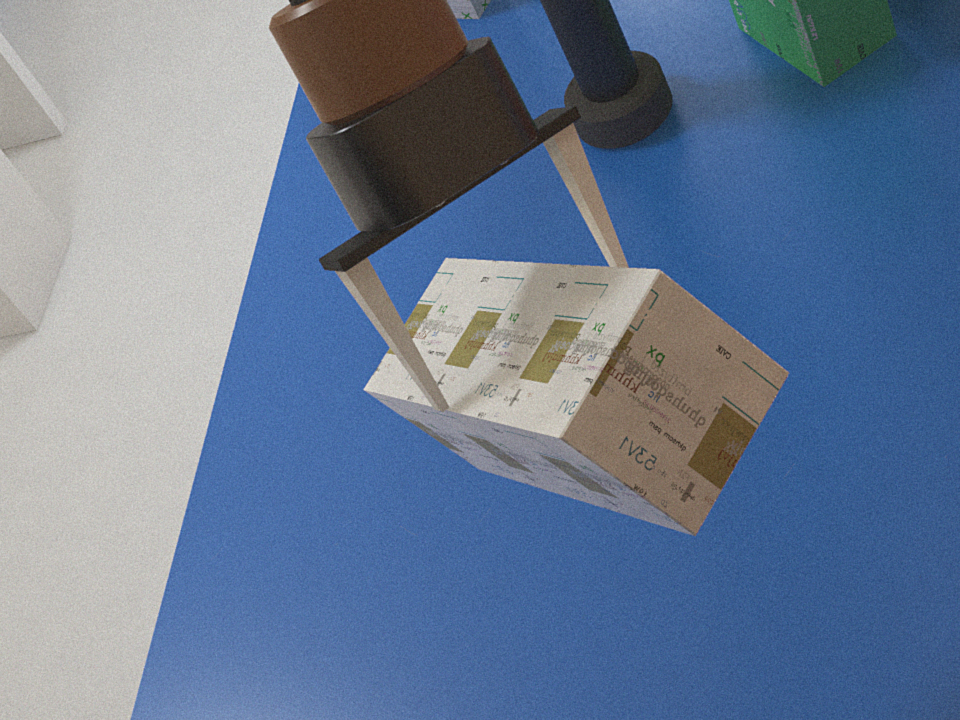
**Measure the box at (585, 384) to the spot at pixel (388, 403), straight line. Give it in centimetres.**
19.1

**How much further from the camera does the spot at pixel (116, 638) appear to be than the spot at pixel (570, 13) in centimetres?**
108.7

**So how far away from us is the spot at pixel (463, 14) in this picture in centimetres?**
146.4

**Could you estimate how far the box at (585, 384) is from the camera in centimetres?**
66.6

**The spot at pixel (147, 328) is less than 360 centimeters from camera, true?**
yes

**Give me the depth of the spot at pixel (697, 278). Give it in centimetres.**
116.8

